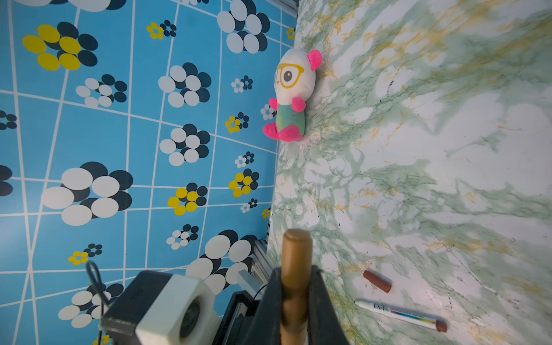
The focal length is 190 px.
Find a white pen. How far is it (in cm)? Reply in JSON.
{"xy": [434, 324], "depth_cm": 22.3}
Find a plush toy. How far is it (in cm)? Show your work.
Position in the image: (296, 74)
Edge pixels: (274, 89), (308, 97)
Apparent size = sqrt((308 - 274)^2 + (97 - 89)^2) = 35 px
Real size: about 7.9 cm
Depth = focal length * real size / apparent size = 190 * 7.9 / 35 = 42.9 cm
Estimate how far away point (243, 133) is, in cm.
58.6
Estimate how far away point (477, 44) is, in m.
0.211
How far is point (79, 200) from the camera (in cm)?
42.1
